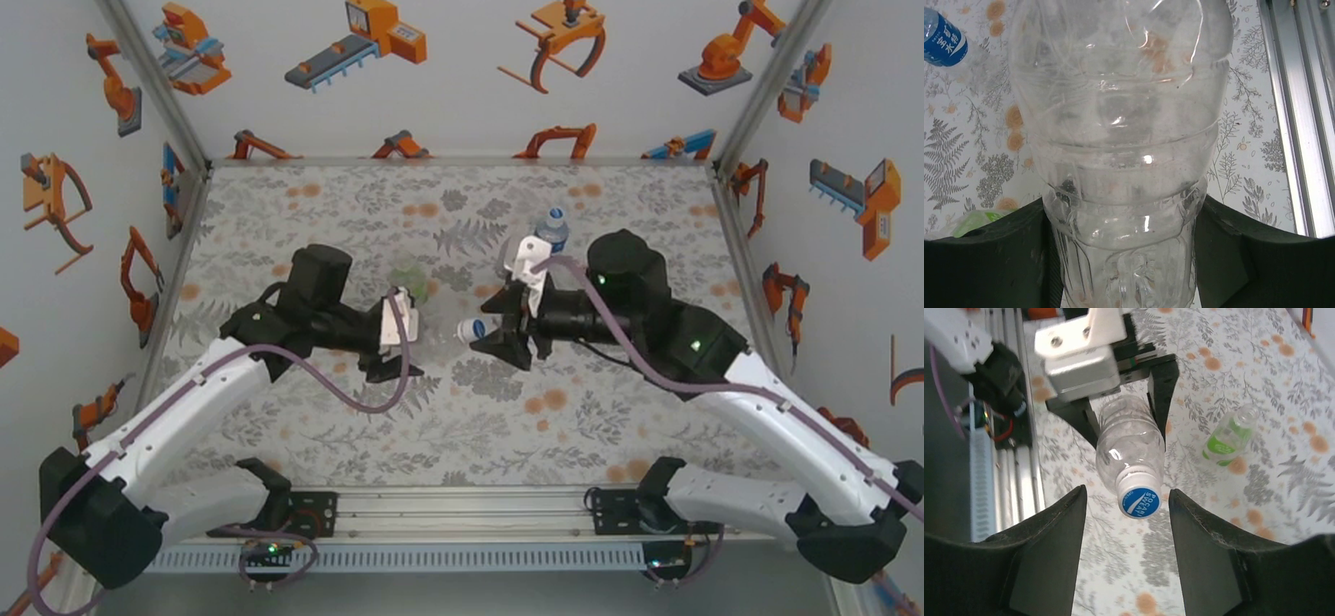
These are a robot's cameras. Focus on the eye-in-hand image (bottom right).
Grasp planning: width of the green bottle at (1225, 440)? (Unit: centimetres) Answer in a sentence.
I'd say 5.6 cm.
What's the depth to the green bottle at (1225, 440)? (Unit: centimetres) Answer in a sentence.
It's roughly 40.8 cm from the lens.
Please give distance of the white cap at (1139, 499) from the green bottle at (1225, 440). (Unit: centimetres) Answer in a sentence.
I get 29.2 cm.
